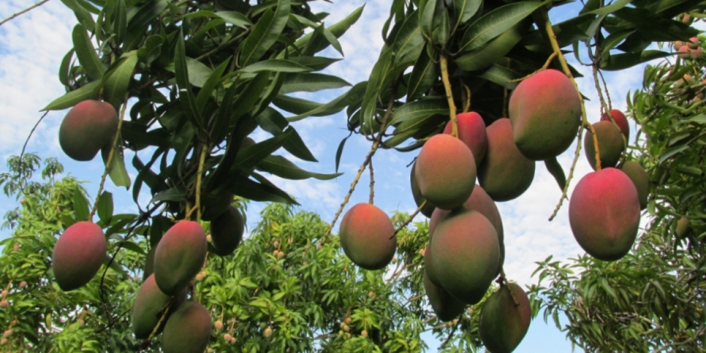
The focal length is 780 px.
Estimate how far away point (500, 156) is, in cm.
88.1
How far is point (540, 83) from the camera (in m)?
0.822
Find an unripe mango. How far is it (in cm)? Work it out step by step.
Location: (465, 255)
Edge pixels: (462, 208), (466, 303)
Size in the image = sqrt((466 - 462)^2 + (303 - 208)^2) = 95 px
Physical size ≈ 10.0 cm
Depth = focal length * physical size / size in the image = 780 * 10.0 / 95 = 82.1 cm
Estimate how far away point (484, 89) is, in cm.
99.7
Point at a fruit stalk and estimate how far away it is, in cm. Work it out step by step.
Location: (576, 86)
Edge pixels: (545, 7), (596, 169)
Size in the image = sqrt((596 - 545)^2 + (169 - 7)^2) = 170 px
Physical size ≈ 18.9 cm
Depth = focal length * physical size / size in the image = 780 * 18.9 / 170 = 86.7 cm
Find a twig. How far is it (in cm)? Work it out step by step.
Location: (108, 160)
Edge pixels: (89, 221), (127, 96)
Size in the image = sqrt((127 - 89)^2 + (221 - 96)^2) = 131 px
Physical size ≈ 18.4 cm
Depth = focal length * physical size / size in the image = 780 * 18.4 / 131 = 109.6 cm
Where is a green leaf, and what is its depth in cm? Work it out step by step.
Location: (185, 83)
Edge pixels: (179, 35), (194, 125)
Size in the image = sqrt((194 - 179)^2 + (125 - 35)^2) = 91 px
Physical size ≈ 12.8 cm
Depth = focal length * physical size / size in the image = 780 * 12.8 / 91 = 109.7 cm
